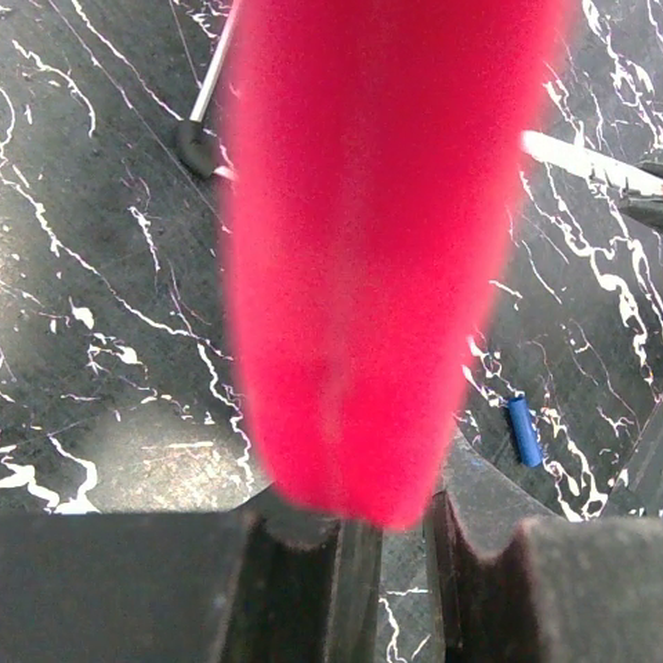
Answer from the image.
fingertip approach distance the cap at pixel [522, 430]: 11 cm
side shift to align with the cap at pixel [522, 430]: 7 cm to the right
